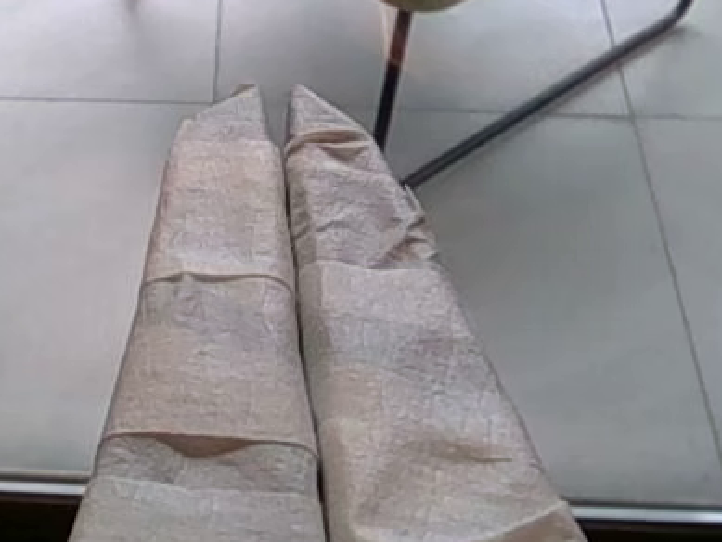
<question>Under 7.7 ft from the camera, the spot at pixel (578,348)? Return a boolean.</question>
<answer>true</answer>
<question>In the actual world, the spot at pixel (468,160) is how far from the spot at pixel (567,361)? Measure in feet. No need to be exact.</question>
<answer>1 ft</answer>
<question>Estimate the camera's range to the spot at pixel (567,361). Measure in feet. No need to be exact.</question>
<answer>4 ft</answer>
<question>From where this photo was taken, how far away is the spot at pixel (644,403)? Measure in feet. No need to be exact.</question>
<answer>4 ft</answer>
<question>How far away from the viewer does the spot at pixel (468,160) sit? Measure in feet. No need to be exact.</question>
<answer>5 ft</answer>
